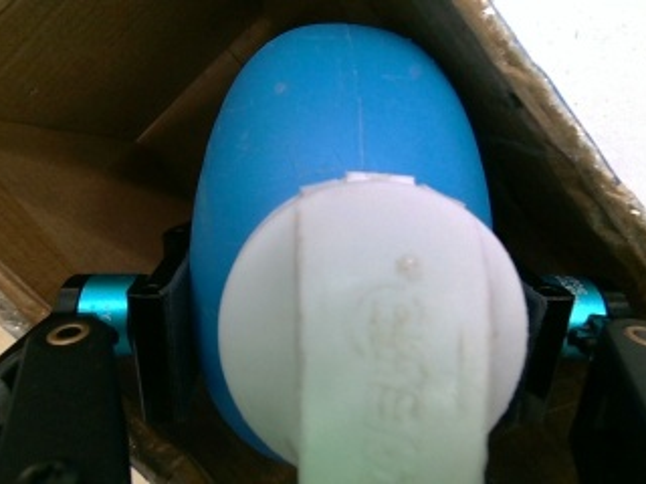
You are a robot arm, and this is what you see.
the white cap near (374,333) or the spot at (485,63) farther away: The spot at (485,63).
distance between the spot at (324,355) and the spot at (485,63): 5.6 cm.
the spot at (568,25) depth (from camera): 23.1 cm.
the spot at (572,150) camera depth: 7.4 cm.
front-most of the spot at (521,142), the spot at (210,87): The spot at (521,142).
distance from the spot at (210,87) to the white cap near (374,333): 19.7 cm.
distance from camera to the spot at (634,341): 6.8 cm.
